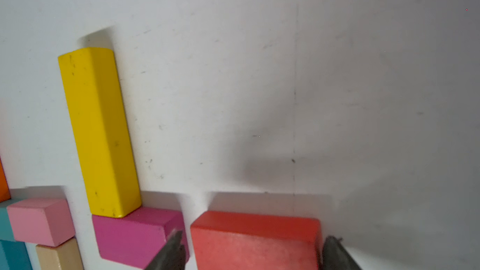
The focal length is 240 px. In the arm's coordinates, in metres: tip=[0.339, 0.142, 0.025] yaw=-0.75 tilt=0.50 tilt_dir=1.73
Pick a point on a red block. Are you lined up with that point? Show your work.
Red block: pixel (257, 255)
Where the gripper would land: (261, 245)
Error right in the picture ≈ -0.002 m
Error up in the picture ≈ -0.004 m
Picture right, in the arm's axes = (cos(yaw), sin(yaw)) = (cos(-0.75), sin(-0.75)) = (0.732, -0.682)
Picture up, in the arm's axes = (-sin(yaw), cos(yaw)) = (0.682, 0.732)
Move = error right · picture right + error up · picture up = -0.002 · (0.732, -0.682) + (-0.004) · (0.682, 0.732) = (-0.004, -0.002) m
Goal = tip + move = (0.339, 0.142) + (-0.004, -0.002) = (0.335, 0.140) m
Length of the move = √((-0.004)² + (-0.002)²) = 0.004 m
Lined up (within 0.02 m)? 0.004 < 0.02, so yes
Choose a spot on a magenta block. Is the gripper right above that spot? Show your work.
Magenta block: pixel (131, 241)
Where the gripper would land: (261, 245)
Error right in the picture ≈ -0.080 m
Error up in the picture ≈ -0.024 m
Picture right, in the arm's axes = (cos(yaw), sin(yaw)) = (cos(-0.75), sin(-0.75)) = (0.732, -0.682)
Picture up, in the arm's axes = (-sin(yaw), cos(yaw)) = (0.682, 0.732)
Move = error right · picture right + error up · picture up = -0.080 · (0.732, -0.682) + (-0.024) · (0.682, 0.732) = (-0.075, 0.037) m
Goal = tip + move = (0.339, 0.142) + (-0.075, 0.037) = (0.264, 0.179) m
Length of the move = √((-0.075)² + 0.037²) = 0.084 m
Lined up (within 0.02 m)? 0.084 ≥ 0.02, so no
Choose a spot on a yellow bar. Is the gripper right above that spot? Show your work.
Yellow bar: pixel (99, 132)
Where the gripper would land: (261, 245)
Error right in the picture ≈ -0.096 m
Error up in the picture ≈ 0.035 m
Picture right, in the arm's axes = (cos(yaw), sin(yaw)) = (cos(-0.75), sin(-0.75)) = (0.732, -0.682)
Picture up, in the arm's axes = (-sin(yaw), cos(yaw)) = (0.682, 0.732)
Move = error right · picture right + error up · picture up = -0.096 · (0.732, -0.682) + 0.035 · (0.682, 0.732) = (-0.046, 0.091) m
Goal = tip + move = (0.339, 0.142) + (-0.046, 0.091) = (0.293, 0.233) m
Length of the move = √((-0.046)² + 0.091²) = 0.102 m
Lined up (within 0.02 m)? 0.102 ≥ 0.02, so no
